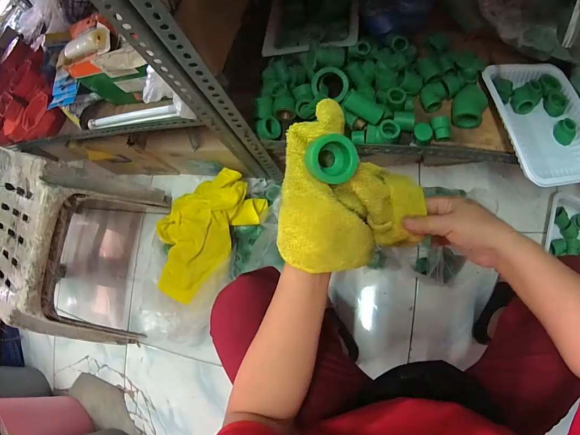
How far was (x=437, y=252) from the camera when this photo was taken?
28.27 inches

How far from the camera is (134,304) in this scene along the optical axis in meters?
0.979

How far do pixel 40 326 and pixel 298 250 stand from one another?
26.38 inches

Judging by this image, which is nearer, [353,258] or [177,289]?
[353,258]

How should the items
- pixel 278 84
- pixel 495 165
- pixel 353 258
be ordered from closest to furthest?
pixel 353 258, pixel 278 84, pixel 495 165

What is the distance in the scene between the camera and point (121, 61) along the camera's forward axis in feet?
1.499

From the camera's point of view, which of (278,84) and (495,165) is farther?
(495,165)

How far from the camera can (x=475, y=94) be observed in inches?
20.68

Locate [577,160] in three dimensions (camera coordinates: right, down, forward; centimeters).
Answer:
(54.2, -10.1, 45.2)

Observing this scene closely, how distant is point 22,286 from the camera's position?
522 millimetres

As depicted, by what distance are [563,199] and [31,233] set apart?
132.5cm

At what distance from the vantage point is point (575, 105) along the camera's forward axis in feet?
1.496

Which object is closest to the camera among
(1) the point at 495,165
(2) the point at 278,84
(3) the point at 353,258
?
(3) the point at 353,258

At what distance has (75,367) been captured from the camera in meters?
0.993

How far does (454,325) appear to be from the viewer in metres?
0.739

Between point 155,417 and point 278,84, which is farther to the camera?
point 155,417

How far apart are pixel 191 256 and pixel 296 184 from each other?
1.901 ft

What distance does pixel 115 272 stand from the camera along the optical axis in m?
1.037

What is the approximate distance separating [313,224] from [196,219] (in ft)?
1.730

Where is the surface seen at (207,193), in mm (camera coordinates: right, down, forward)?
(-210, -60, 833)

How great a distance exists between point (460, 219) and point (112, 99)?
730mm

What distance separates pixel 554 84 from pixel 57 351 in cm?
176.6

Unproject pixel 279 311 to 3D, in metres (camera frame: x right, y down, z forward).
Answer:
(-0.012, 0.100, 0.349)
